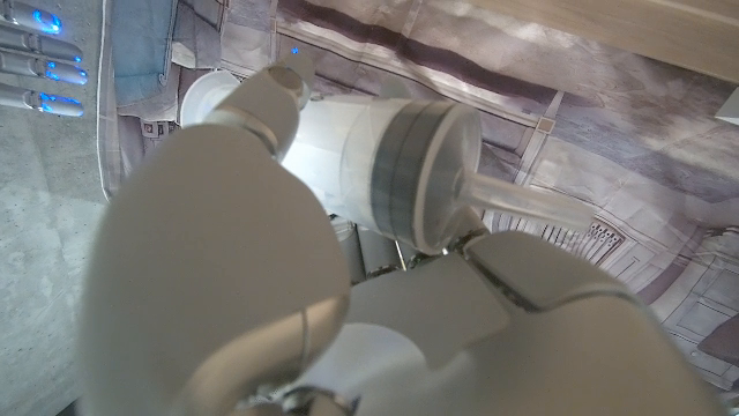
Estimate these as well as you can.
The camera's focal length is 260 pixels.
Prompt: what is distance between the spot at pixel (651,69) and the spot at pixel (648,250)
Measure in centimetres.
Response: About 28.6 cm.

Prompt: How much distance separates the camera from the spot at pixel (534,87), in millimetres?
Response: Roughly 481 mm from the viewpoint.

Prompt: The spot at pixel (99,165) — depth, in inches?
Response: Its depth is about 32.4 in.

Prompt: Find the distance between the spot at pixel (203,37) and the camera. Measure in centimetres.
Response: The depth is 64.1 cm.

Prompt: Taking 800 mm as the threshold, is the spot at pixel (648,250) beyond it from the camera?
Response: No.

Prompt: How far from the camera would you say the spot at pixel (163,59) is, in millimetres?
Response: Its depth is about 724 mm.

